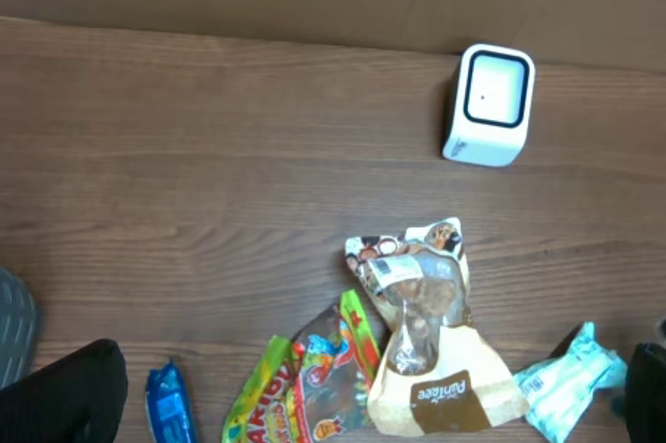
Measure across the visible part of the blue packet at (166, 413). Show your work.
Physical size: about 4.0 cm
Opposite edges: (147, 417), (190, 408)
Size in the image = sqrt((190 - 147)^2 + (417 - 408)^2) = 44 px
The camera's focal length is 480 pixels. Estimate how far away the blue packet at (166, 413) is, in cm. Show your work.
Distance = focal length * physical size / size in the image = 480 * 4.0 / 44 = 43.6 cm
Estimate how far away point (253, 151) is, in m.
0.566
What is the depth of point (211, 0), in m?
0.571
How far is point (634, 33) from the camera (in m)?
0.620
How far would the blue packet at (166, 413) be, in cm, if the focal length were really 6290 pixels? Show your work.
Distance = focal length * physical size / size in the image = 6290 * 4.0 / 44 = 571.8 cm
